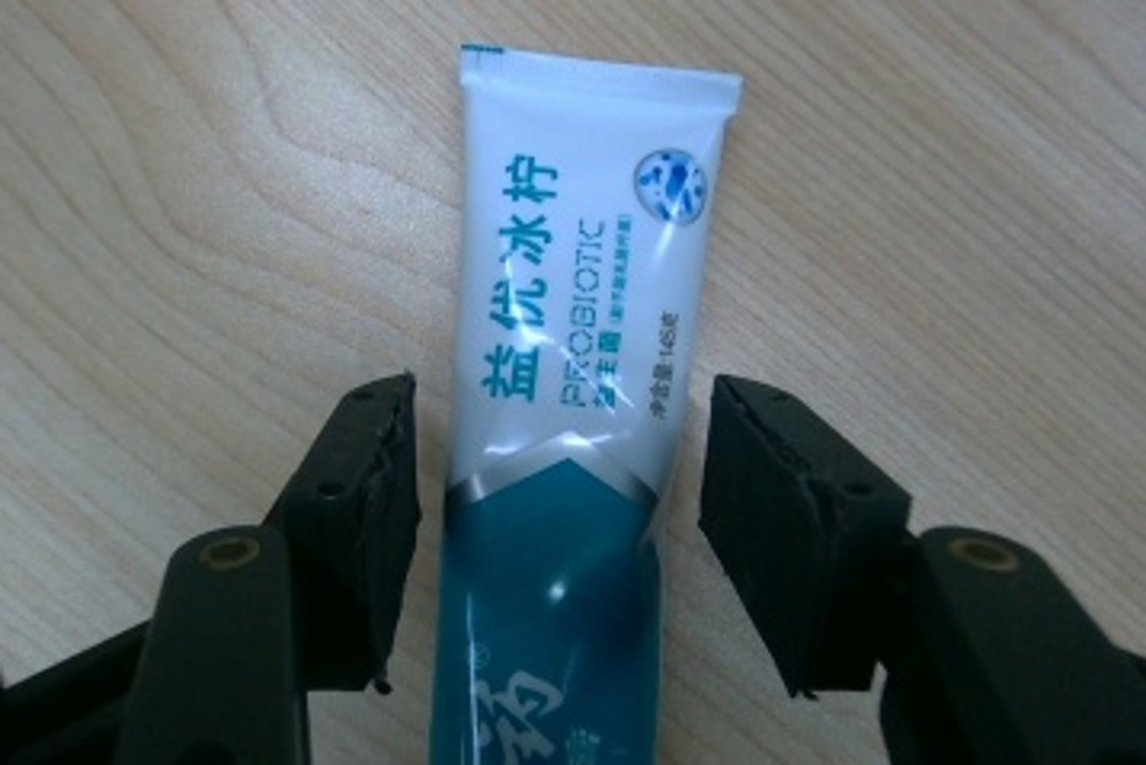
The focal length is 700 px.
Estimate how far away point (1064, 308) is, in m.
0.12
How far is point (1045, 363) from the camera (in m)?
0.12
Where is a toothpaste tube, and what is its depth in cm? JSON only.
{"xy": [593, 136], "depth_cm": 10.9}
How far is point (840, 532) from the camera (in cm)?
6.8
